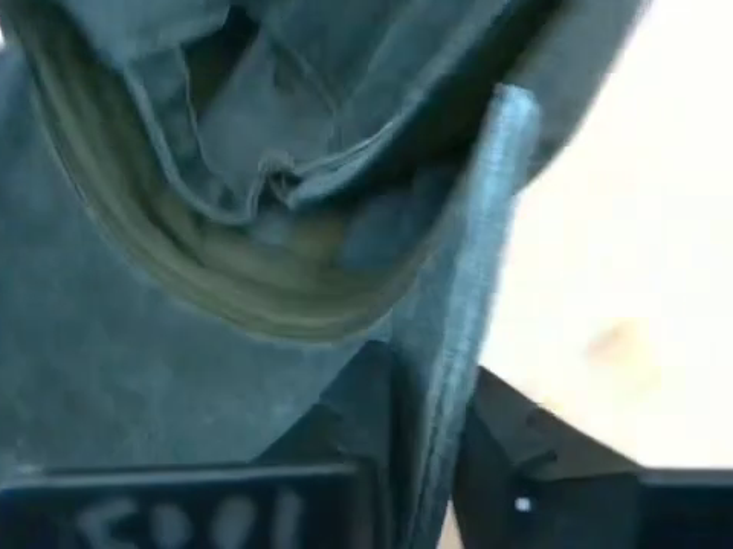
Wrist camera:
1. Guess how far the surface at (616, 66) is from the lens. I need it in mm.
Roughly 160mm
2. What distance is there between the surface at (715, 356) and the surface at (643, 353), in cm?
Roughly 2.1cm
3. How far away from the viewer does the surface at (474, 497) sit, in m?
Roughly 0.077m
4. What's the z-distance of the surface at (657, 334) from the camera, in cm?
Roughly 14.5cm
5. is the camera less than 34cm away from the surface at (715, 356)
Yes
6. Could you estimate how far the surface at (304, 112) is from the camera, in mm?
Roughly 139mm
